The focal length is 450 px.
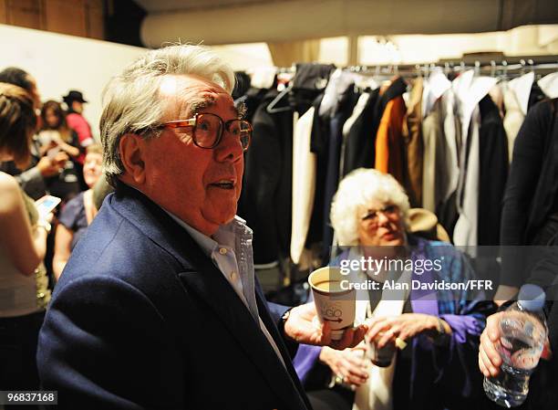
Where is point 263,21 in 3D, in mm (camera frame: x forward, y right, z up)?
(2816, -93, 1138)

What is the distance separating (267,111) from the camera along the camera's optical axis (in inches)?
84.0

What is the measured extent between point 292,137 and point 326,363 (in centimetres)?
116

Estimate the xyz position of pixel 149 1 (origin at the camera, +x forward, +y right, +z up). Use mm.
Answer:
(2162, -615, 969)

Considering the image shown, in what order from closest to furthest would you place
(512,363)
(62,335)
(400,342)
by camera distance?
1. (62,335)
2. (512,363)
3. (400,342)

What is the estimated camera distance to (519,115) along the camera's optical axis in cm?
174

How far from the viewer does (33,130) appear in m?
1.31

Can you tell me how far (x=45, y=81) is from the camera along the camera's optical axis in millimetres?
1489

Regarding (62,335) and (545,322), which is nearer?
(62,335)

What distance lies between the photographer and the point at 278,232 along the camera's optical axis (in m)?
2.15

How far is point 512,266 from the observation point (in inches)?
48.6

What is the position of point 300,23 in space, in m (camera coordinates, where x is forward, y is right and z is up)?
(2.77, 0.13, 1.11)

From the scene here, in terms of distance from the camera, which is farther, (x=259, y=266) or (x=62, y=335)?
(x=259, y=266)

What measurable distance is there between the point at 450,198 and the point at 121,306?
58.1 inches

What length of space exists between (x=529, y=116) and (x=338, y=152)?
743 mm

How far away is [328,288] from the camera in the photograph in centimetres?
99

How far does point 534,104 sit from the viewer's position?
1.66 metres

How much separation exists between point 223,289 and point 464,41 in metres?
2.23

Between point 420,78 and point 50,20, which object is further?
point 420,78

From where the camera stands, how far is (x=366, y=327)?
1096mm

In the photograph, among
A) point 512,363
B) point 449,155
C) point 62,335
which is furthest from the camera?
point 449,155

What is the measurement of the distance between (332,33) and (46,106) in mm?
1758

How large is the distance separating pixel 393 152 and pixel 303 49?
1.33 meters
